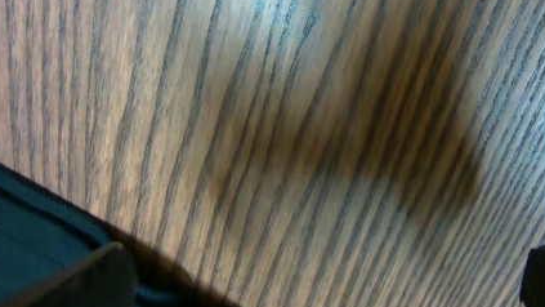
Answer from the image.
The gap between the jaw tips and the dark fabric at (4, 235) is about 128 mm.
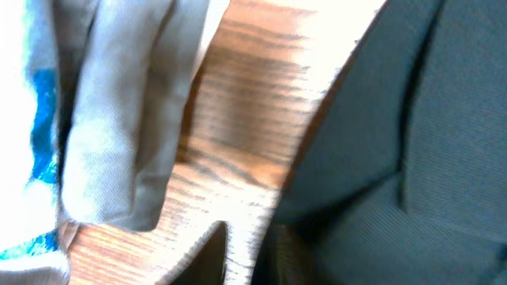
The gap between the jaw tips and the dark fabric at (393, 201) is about 64 mm.
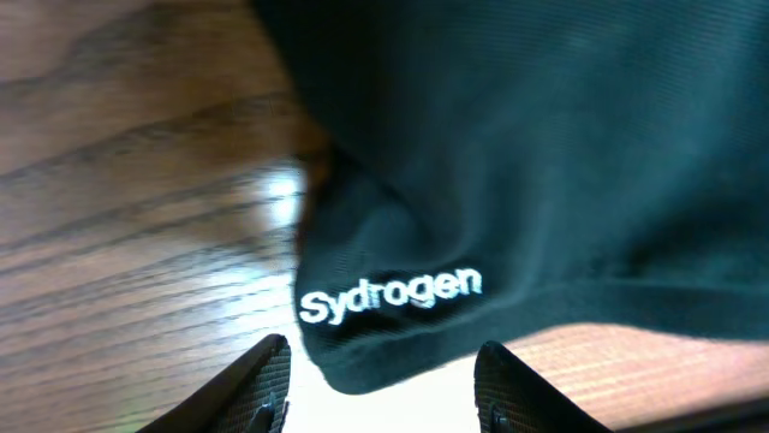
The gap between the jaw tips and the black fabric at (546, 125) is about 69 mm.
